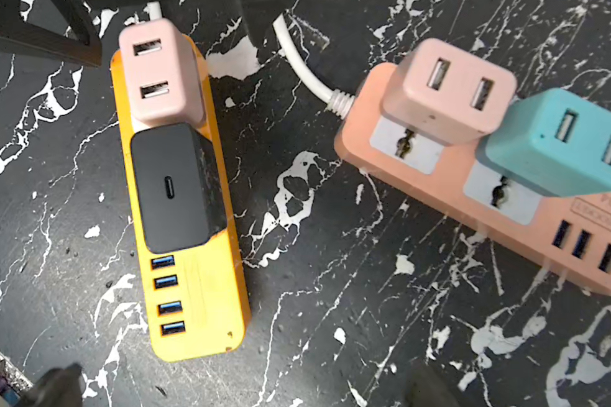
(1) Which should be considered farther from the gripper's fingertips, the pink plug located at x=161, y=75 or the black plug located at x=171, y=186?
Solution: pink plug
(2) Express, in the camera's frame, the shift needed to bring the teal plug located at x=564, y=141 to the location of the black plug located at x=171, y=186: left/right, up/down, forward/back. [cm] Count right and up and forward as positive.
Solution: [-15.5, -1.8, 1.7]
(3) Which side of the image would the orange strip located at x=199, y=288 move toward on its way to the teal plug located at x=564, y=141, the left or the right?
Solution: right
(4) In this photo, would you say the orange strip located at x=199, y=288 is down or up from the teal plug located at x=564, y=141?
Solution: down
